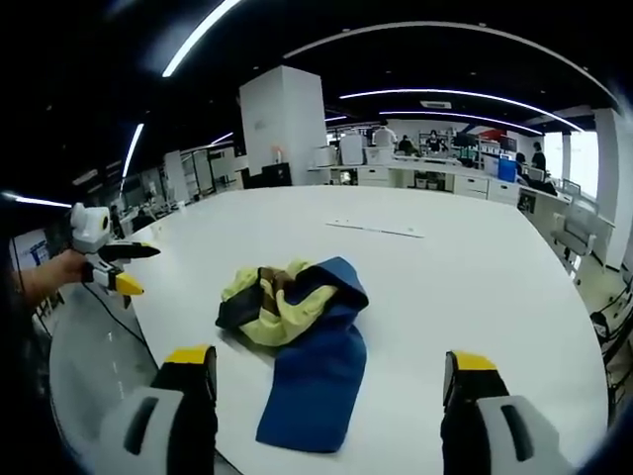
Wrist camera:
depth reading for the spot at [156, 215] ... 378 centimeters
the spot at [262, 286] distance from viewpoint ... 26 centimeters
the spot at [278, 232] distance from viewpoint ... 62 centimeters
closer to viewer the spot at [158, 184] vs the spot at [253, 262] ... the spot at [253, 262]
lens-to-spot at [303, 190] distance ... 113 centimeters
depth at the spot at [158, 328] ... 29 centimeters
